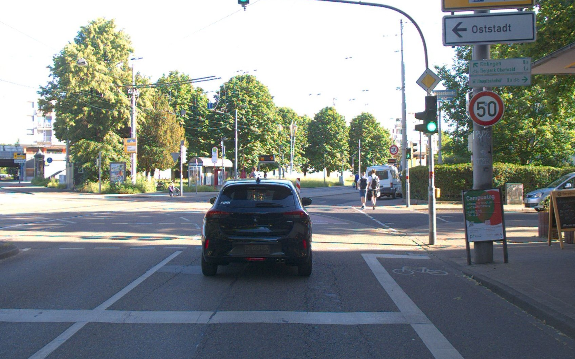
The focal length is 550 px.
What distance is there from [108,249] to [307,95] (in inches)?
844

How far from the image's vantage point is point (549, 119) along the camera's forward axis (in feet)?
98.3

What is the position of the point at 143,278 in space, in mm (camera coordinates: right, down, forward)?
(-2116, 1387, 8063)

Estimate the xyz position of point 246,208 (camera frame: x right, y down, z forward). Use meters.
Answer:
(-0.59, 0.39, 7.82)

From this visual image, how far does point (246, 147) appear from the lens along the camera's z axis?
68332 millimetres

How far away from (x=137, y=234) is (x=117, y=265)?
17.0ft

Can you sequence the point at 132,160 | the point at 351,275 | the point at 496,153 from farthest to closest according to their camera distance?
the point at 132,160
the point at 496,153
the point at 351,275

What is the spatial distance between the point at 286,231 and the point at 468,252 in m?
4.87

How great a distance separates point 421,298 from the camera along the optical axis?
6961 millimetres

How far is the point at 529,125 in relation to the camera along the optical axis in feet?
94.6

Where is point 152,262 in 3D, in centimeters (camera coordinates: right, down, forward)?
(-236, 137, 955)

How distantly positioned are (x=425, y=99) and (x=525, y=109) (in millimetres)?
26061

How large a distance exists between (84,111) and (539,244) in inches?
1766

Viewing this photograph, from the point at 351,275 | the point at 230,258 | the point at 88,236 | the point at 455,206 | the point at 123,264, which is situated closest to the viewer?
the point at 230,258

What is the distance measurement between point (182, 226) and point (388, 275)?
28.6ft

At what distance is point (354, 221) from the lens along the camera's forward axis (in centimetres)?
1841

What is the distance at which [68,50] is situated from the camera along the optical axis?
47.5 metres

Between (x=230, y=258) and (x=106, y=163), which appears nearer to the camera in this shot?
(x=230, y=258)

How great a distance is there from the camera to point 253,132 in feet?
217

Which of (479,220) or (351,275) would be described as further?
(479,220)

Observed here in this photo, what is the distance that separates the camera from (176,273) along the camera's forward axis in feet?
28.0

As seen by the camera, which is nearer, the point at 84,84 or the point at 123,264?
the point at 123,264

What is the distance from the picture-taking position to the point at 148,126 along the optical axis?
179 feet
